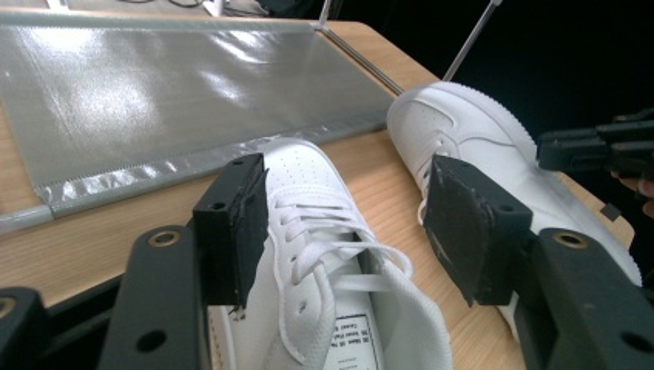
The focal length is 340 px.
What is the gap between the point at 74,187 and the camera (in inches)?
9.18

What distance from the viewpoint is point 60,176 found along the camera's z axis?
9.27 inches

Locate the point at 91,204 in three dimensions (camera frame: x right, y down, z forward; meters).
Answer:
(-0.162, 0.013, 0.229)

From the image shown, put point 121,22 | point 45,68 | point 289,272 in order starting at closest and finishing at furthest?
1. point 289,272
2. point 45,68
3. point 121,22

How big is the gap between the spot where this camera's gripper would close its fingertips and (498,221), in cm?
4.9

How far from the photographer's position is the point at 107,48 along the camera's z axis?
352 mm

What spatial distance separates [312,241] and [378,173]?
0.215 metres

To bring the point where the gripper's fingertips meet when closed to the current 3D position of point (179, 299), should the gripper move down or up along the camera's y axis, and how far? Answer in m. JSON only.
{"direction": "down", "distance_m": 0.024}

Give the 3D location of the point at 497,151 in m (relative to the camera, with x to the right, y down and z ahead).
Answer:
(0.148, -0.029, 0.291)

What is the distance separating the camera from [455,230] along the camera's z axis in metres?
0.094

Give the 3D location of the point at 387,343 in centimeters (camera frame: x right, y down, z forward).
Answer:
(3.2, 8.4, 17.7)

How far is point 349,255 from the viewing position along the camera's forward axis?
170 mm

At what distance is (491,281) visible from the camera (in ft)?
0.266

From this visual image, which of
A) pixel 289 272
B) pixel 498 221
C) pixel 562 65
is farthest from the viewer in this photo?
pixel 562 65

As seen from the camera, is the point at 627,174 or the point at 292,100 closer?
the point at 627,174

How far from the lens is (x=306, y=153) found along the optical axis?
255 mm

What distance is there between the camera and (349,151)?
14.70 inches

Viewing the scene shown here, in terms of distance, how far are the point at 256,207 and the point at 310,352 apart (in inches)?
2.22

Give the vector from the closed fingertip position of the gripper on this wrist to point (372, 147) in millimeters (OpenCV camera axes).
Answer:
(49, -40, 288)

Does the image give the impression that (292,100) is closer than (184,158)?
No

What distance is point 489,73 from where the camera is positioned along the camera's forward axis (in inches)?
40.91

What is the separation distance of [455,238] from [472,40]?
40.4 cm

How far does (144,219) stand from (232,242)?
7.64 inches

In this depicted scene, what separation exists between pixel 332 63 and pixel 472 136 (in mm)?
279

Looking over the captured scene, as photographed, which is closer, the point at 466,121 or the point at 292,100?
the point at 466,121

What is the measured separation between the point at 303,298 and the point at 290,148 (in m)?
0.142

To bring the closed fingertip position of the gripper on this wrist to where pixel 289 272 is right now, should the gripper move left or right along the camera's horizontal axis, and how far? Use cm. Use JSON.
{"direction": "left", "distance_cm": 2.2}
